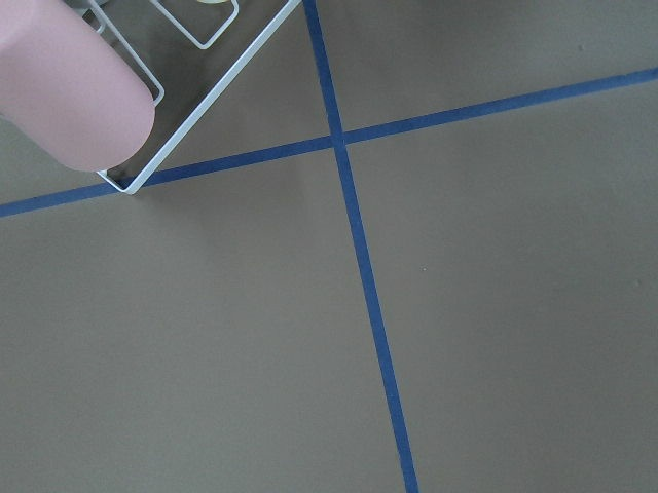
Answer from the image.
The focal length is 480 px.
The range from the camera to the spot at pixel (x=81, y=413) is 38 centimeters.
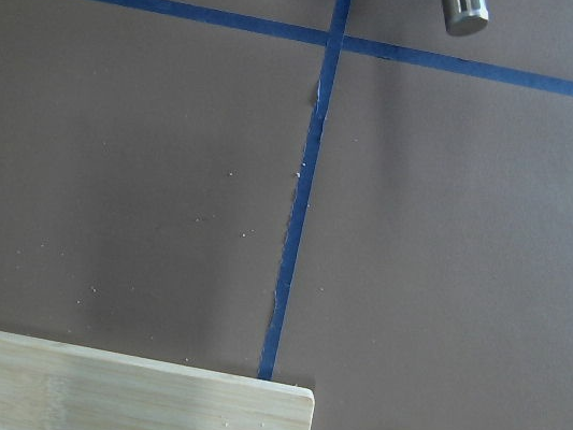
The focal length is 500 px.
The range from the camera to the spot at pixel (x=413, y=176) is 35 centimeters.
